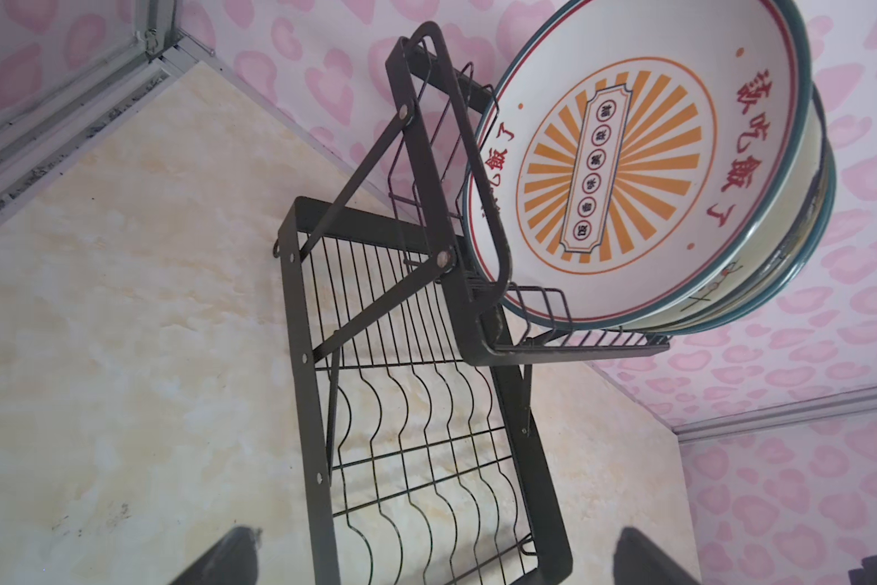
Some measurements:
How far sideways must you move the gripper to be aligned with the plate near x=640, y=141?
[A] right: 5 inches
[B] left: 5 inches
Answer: [A] right: 5 inches
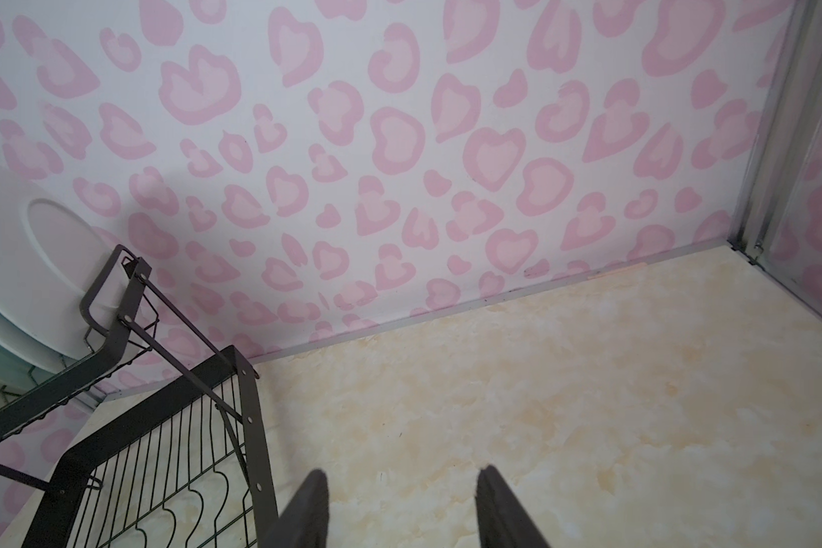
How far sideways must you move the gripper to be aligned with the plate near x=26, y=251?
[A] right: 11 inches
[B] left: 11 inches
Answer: [B] left: 11 inches
